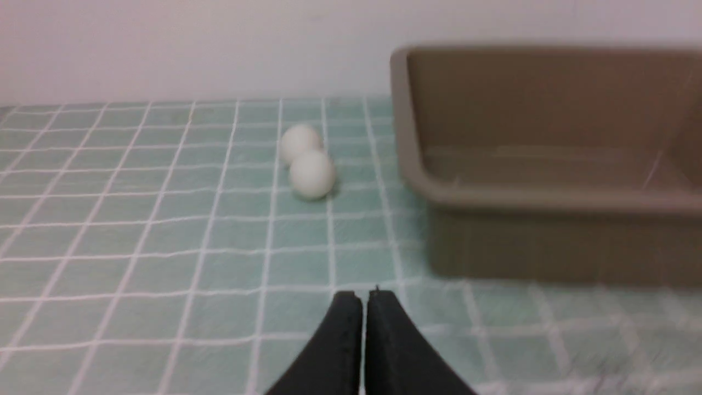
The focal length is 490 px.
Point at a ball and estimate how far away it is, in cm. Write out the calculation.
Location: (313, 173)
Endpoints: (312, 151), (312, 199)
Span in the image = 199 − 151 = 48 px
Physical span ≈ 4.0 cm
Distance from the camera = focal length × physical span ÷ span in the image = 490 × 4.0 ÷ 48 = 40.8 cm
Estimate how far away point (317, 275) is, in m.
0.35
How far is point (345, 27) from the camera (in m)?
0.52
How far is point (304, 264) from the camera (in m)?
0.36
